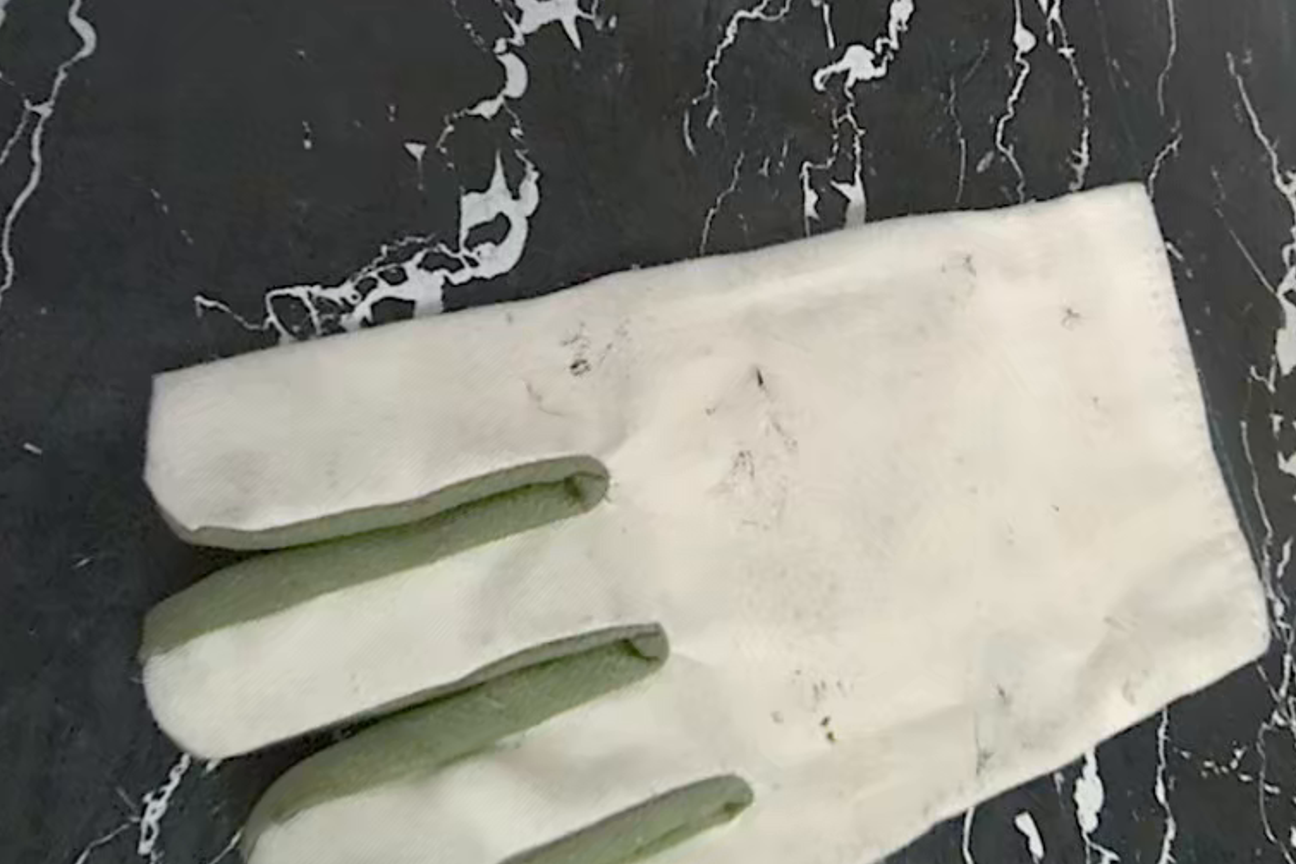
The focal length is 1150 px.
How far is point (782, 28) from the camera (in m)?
0.300
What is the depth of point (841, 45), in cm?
30.7
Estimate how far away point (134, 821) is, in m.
0.209
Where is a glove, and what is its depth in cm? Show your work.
Position in the image: (710, 548)
Edge pixels: (183, 746), (1235, 511)
Apparent size = √((1235 − 183)² + (746 − 511)²) = 1078 px
Real size ≈ 25.6 cm
Distance from the camera = focal length × real size ÷ apparent size = 1150 × 25.6 ÷ 1078 = 27.3 cm
